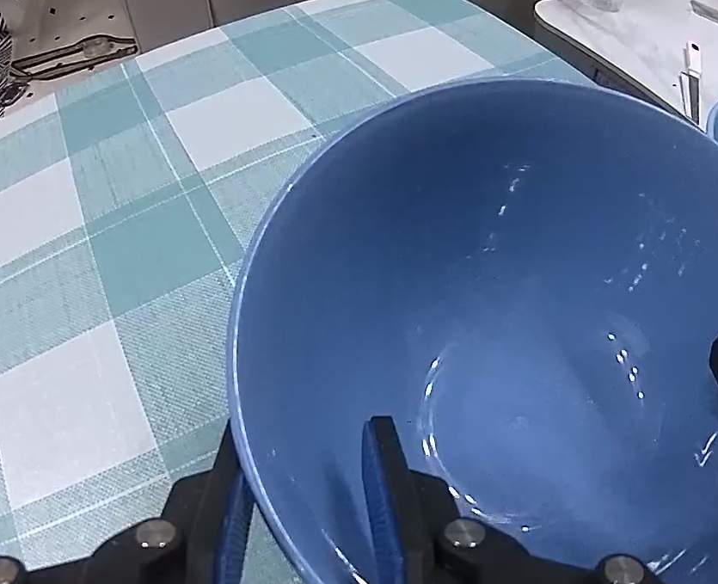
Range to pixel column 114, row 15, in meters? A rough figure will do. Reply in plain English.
From where the picture was taken, pixel column 114, row 15 is about 1.44m away.
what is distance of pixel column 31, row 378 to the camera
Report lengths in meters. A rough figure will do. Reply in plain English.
Measured from the camera, pixel column 31, row 378 is 0.22m away.
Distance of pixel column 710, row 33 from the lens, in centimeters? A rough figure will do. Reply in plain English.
The estimated depth of pixel column 710, row 33 from the camera is 63cm.
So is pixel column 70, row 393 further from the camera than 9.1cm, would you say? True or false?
true
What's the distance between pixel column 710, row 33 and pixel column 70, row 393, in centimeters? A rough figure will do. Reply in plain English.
A string stretched from pixel column 710, row 33 to pixel column 70, row 393 would measure 93cm.
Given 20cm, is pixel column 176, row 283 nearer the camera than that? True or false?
false
